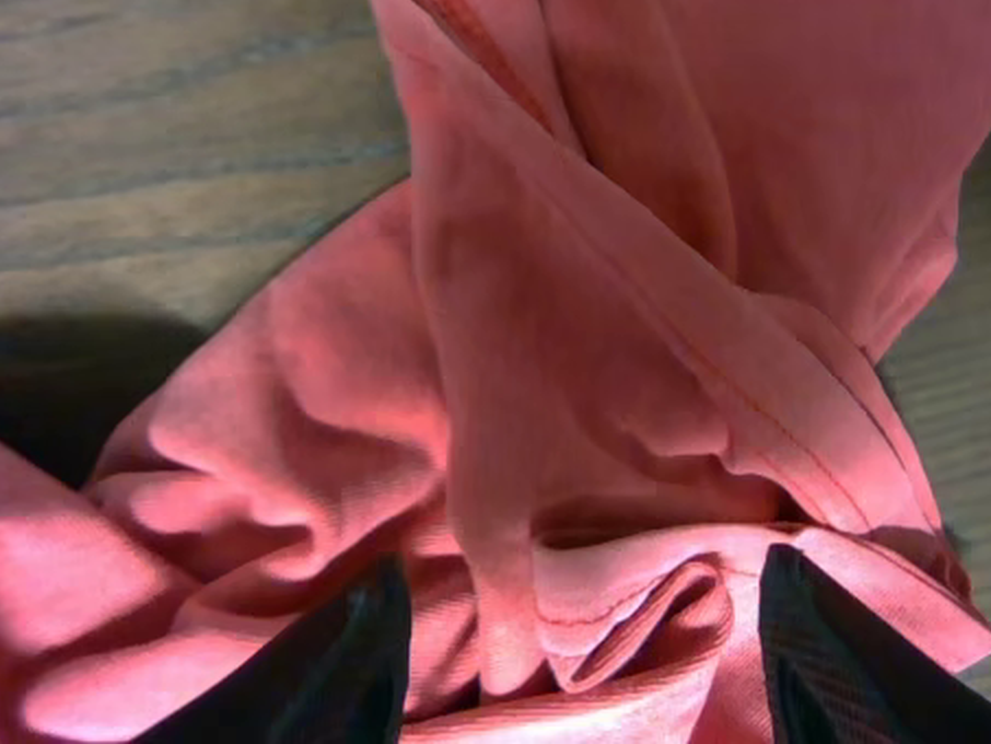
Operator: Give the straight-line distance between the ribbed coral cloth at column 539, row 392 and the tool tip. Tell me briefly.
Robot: About 1.5 inches.
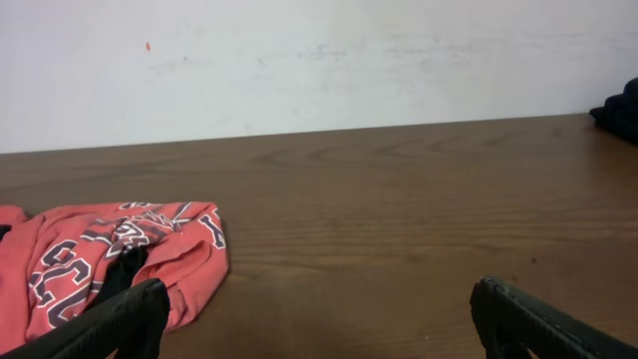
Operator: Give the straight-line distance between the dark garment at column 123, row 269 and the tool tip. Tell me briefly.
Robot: About 10.1 inches.
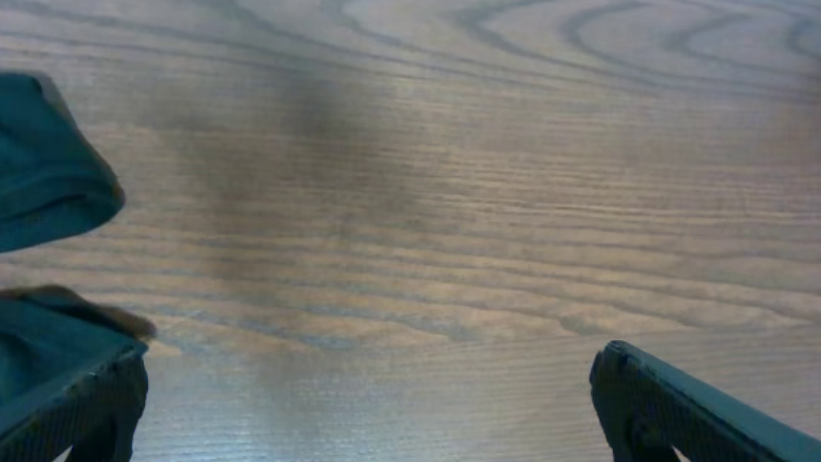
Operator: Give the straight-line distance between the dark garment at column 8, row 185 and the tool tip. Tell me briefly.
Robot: About 10.3 inches.
